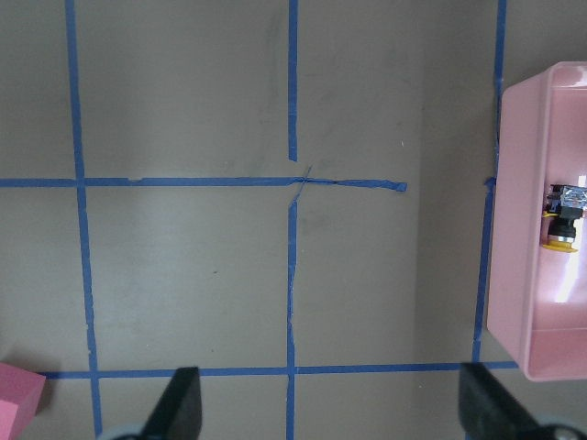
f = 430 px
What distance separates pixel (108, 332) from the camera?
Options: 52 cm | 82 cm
52 cm
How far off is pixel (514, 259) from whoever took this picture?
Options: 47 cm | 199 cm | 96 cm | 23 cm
47 cm
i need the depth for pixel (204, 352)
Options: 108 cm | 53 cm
53 cm
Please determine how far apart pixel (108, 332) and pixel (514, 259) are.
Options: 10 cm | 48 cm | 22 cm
48 cm
